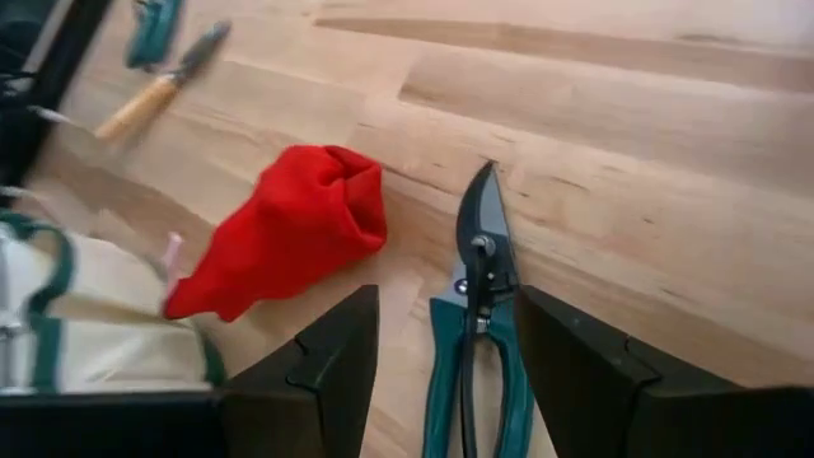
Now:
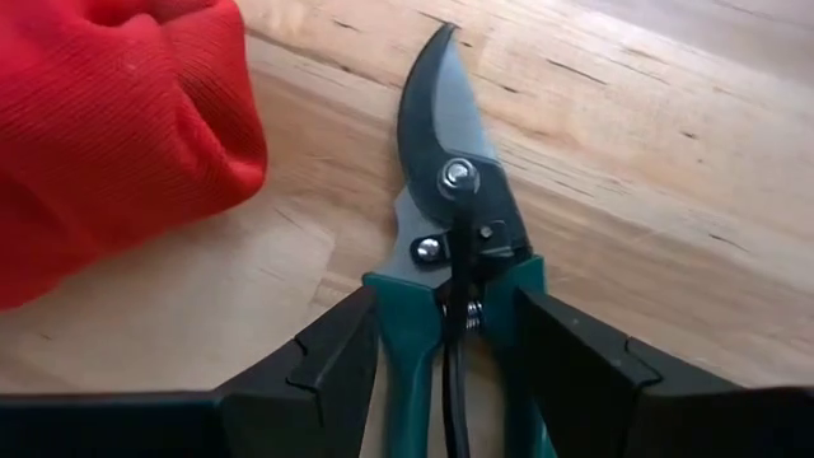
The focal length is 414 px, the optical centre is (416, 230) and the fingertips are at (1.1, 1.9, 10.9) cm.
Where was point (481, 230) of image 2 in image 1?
[487, 275]
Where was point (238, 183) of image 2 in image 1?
[365, 245]
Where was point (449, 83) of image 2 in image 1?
[489, 193]
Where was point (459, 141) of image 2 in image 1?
[490, 226]
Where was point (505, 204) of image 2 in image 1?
[507, 260]
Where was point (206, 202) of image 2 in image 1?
[357, 254]
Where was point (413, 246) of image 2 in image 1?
[457, 283]
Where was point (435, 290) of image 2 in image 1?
[465, 309]
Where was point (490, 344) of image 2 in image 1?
[497, 345]
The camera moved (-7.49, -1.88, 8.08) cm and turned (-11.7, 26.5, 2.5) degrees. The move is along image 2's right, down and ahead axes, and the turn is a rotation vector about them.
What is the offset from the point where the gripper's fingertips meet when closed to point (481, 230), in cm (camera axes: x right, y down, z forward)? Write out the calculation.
Match in image 1: (487, 275)
Lens distortion: small
Without the rotation = (487, 275) rotated by (11.7, -26.5, -2.5) degrees = (291, 190)
Shift in x = 291 - 481 = -190 px
Pixels from centre = 291 - 416 = -125 px
Depth = (focal length * move right - pixels from centre * move ahead) / shift = (414 * (-7.49) - (-125) * 8.08) / (-190) = (-3100.86 - (-1010)) / (-190) = -2090.86 / (-190) = 11.0 cm
Right of the camera = (x - centre x) * depth / focal length = (481 - 416) * 11.0 / 414 = 1.7 cm
Down from the camera = (y - centre y) * depth / focal length = (230 - 230) * 11.0 / 414 = 0.0 cm
From the fingertips = (right, down, depth) - fingertips = (1.7, 0.0, 11.0) - (1.1, 1.9, 10.9) = (0.6, -1.9, 0.1) cm
Is that point where the fingertips would close? maybe
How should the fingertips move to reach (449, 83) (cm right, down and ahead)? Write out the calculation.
Match in image 1: (489, 193)
Lens distortion: small
Without the rotation = (489, 193) rotated by (11.7, -26.5, -2.5) degrees = (288, 102)
Shift in x = 288 - 449 = -161 px
Pixels from centre = 288 - 416 = -128 px
Depth = (focal length * move right - pixels from centre * move ahead) / shift = (414 * (-7.49) - (-128) * 8.08) / (-161) = (-3100.86 - (-1034.24)) / (-161) = -2066.62 / (-161) = 12.8 cm
Right of the camera = (x - centre x) * depth / focal length = (449 - 416) * 12.8 / 414 = 1.0 cm
Down from the camera = (y - centre y) * depth / focal length = (83 - 230) * 12.8 / 414 = -4.5 cm
From the fingertips = (right, down, depth) - fingertips = (1.0, -4.5, 12.8) - (1.1, 1.9, 10.9) = (-0.1, -6.4, 1.9) cm
Is that point where the fingertips would close? no
